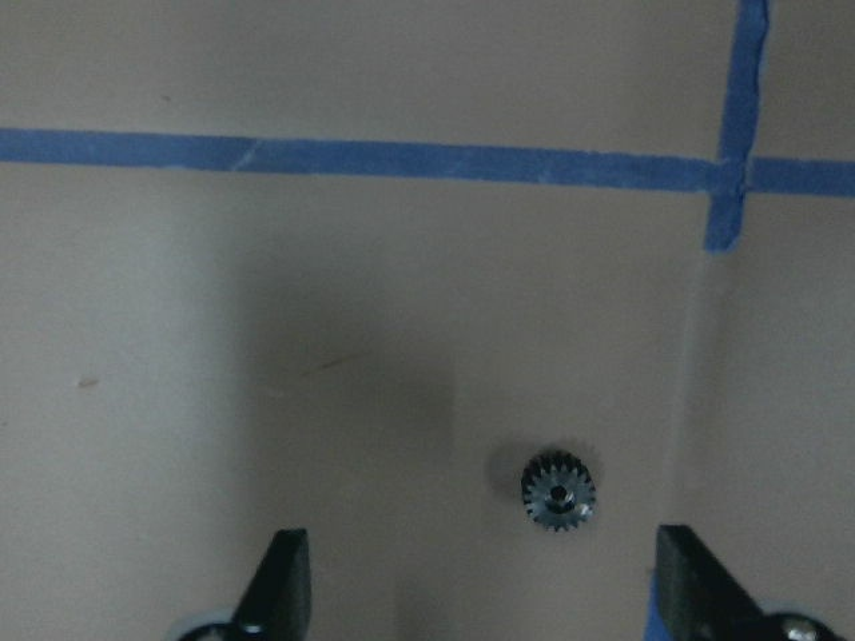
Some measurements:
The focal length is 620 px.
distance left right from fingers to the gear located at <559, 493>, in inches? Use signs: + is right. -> +1.0
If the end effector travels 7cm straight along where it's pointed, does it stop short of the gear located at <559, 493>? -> No
